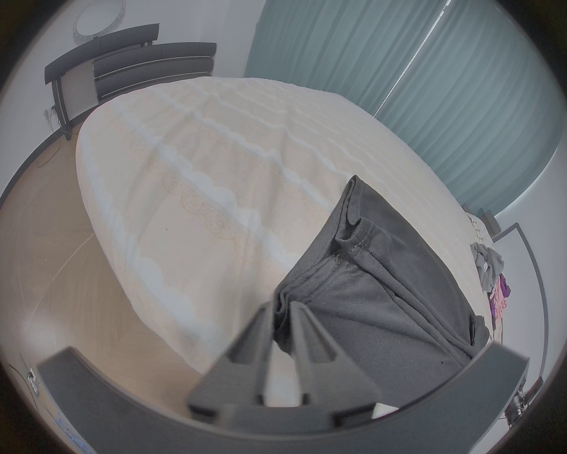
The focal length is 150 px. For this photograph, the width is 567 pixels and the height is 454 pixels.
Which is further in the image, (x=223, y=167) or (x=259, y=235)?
(x=223, y=167)

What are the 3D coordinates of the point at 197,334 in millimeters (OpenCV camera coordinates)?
(-50, 62, 71)

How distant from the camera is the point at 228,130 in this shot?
17.2cm

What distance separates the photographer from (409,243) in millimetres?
161

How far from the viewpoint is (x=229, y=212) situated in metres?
0.114

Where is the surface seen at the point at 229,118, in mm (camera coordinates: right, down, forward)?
(-79, -161, 191)

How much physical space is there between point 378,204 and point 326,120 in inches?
11.71

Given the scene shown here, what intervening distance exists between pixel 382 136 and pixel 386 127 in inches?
22.68

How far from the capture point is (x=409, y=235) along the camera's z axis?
0.163 metres

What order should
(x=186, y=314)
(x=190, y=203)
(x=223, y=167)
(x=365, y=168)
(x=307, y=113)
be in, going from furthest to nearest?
(x=307, y=113), (x=365, y=168), (x=223, y=167), (x=190, y=203), (x=186, y=314)

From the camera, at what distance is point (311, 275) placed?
10.6 centimetres

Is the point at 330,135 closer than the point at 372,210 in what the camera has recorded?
No

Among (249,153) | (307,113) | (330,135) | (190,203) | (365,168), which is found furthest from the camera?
(307,113)

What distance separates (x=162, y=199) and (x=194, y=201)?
0.027 metres

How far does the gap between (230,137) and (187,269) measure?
0.157 m

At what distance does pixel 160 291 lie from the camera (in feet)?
0.239

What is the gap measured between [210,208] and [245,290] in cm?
6.6

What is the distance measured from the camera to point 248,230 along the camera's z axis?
0.368 feet

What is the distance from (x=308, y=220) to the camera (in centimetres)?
13.9

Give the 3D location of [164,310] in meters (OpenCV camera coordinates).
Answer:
(-0.071, 0.049, 0.070)

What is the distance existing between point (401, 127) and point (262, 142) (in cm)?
159.5

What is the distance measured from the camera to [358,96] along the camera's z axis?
3.475 feet

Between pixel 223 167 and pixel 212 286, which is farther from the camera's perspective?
pixel 223 167
